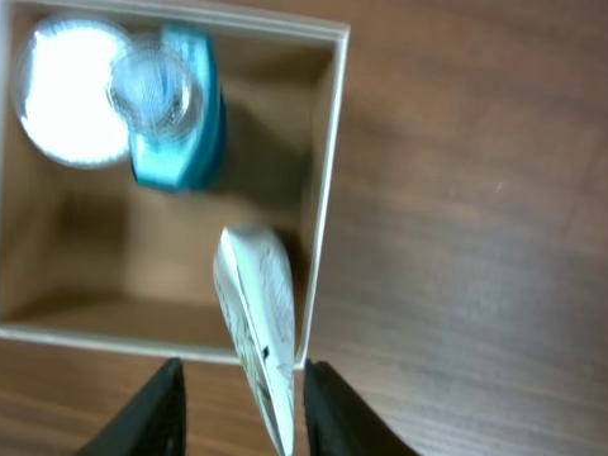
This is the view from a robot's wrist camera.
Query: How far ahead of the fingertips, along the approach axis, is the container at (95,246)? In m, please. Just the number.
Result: 0.215
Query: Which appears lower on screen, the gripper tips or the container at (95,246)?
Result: the gripper tips
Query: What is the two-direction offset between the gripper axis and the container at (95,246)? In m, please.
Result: 0.128 left, 0.077 down
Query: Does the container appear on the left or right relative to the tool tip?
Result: left
